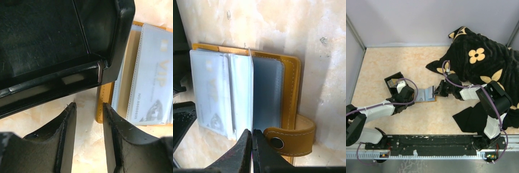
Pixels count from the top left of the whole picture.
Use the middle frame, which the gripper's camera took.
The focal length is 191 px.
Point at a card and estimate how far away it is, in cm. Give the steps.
Position in the image: (212, 92)
Opposite edges: (208, 52), (215, 132)
Apparent size = √((215 - 208)² + (132 - 52)²) = 80 px
Physical size ≈ 8.8 cm
Depth = focal length × physical size / apparent size = 191 × 8.8 / 80 = 21.0 cm
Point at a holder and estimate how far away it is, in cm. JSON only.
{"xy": [291, 87], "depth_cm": 14.1}
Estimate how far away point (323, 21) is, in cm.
11.3
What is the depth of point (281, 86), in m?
0.147
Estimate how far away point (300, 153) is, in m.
0.131
